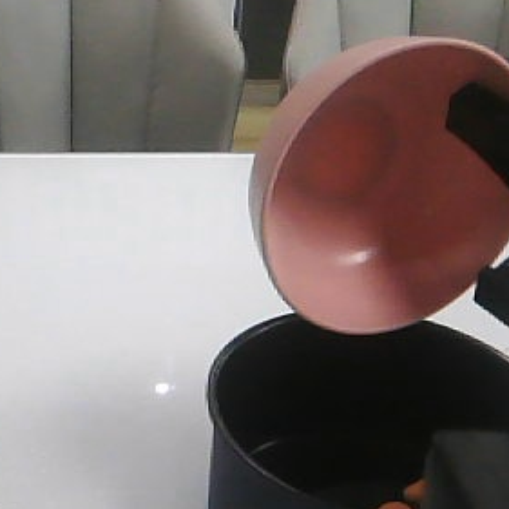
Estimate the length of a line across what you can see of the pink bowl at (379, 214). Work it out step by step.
Real size ≈ 12.5 cm
Edges: (369, 331), (405, 36)
Size in pixels = sqrt((405 - 369)^2 + (331 - 36)^2) = 297 px
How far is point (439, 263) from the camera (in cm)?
41.0
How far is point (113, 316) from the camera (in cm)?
64.4
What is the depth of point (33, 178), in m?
0.853
